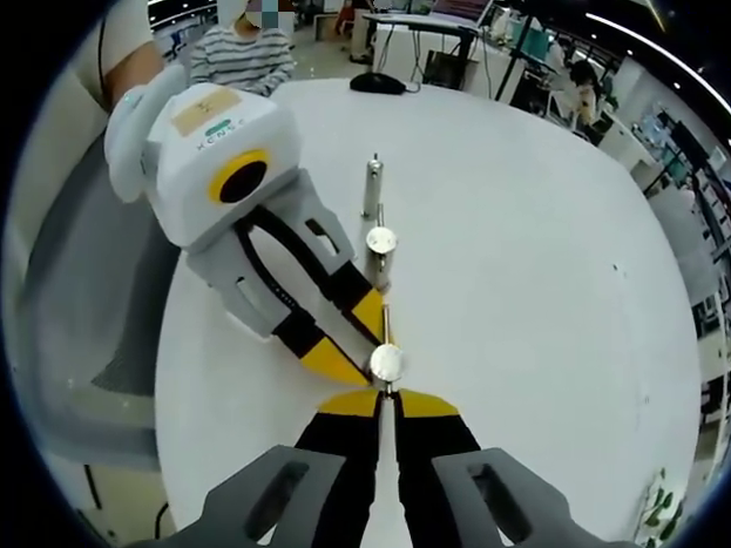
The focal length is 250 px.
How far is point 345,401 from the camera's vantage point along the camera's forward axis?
0.090m

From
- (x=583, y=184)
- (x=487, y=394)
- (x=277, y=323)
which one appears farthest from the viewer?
(x=583, y=184)

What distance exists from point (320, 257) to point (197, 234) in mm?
68

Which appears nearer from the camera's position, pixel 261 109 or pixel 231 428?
pixel 261 109

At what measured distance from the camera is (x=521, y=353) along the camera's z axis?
18.3 centimetres

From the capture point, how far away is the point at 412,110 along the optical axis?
14.31 inches

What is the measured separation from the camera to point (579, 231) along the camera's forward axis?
0.262m

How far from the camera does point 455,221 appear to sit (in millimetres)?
246

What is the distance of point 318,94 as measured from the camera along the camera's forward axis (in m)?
0.386

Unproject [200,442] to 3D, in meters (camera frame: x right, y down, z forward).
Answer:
(-0.141, 0.137, 0.135)

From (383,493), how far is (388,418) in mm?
64

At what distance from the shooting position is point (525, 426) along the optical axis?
152 millimetres

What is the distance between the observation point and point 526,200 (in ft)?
0.905

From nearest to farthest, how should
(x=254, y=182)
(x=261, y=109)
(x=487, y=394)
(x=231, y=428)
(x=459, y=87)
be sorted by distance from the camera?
1. (x=261, y=109)
2. (x=254, y=182)
3. (x=231, y=428)
4. (x=487, y=394)
5. (x=459, y=87)

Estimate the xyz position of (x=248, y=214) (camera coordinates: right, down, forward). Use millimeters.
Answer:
(-64, -33, 123)

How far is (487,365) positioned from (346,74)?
322.6 cm

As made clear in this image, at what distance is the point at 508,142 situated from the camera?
34.9 centimetres

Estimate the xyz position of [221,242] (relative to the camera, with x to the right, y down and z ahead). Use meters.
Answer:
(-0.077, -0.017, 0.116)

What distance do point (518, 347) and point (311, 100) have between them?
1.615 feet

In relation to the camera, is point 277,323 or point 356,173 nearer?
point 277,323

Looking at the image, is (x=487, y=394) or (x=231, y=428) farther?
(x=487, y=394)

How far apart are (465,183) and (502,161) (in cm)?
11.3

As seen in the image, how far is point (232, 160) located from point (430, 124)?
1.219ft
